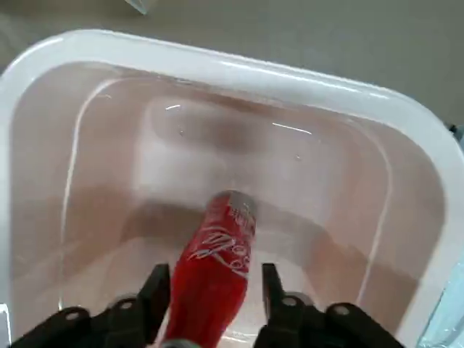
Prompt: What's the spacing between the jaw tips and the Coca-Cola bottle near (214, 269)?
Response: 0.9 cm

